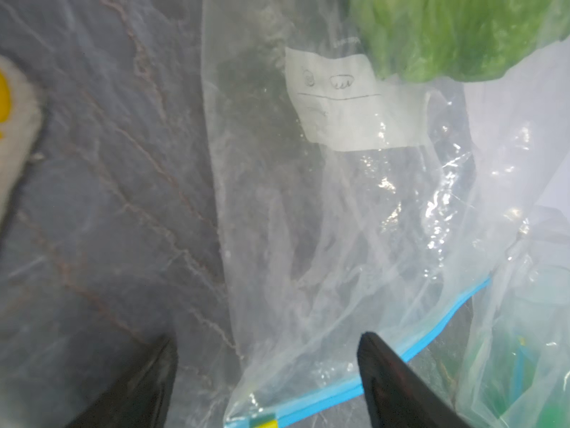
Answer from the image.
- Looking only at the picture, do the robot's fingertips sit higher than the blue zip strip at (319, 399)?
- Yes.
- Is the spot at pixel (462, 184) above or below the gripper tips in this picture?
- The spot at pixel (462, 184) appears above the gripper tips in the picture.
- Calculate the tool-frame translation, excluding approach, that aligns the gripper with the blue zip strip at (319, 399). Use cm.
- Move 3 centimeters to the right and 7 centimeters down.
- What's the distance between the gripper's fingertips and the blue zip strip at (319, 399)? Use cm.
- Estimated at 8 centimeters.
